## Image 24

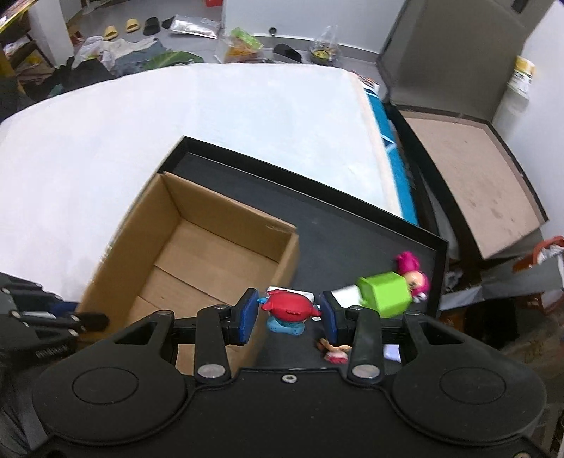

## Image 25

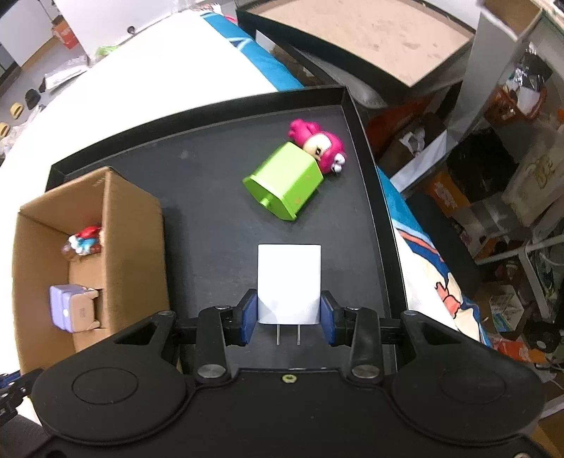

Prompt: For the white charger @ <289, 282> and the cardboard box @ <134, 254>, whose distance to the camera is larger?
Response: The cardboard box.

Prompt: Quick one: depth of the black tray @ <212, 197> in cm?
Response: ~26.0 centimeters.

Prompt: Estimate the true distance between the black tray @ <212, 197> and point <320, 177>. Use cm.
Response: ~11.1 centimeters.

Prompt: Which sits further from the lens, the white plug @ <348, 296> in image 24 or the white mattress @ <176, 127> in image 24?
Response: The white mattress.

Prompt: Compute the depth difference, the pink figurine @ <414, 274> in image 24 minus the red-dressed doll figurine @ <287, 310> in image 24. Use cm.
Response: ~17.8 centimeters.

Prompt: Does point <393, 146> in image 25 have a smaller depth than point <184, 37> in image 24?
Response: Yep.

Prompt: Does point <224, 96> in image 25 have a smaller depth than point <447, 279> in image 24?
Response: Yep.

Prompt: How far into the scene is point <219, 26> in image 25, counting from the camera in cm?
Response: ~33.4 centimeters.

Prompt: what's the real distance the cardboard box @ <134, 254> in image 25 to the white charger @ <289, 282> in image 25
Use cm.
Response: ~12.6 centimeters.

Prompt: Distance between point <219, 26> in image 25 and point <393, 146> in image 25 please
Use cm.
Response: ~46.9 centimeters.

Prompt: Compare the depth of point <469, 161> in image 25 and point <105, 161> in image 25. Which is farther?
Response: Point <469, 161> in image 25.

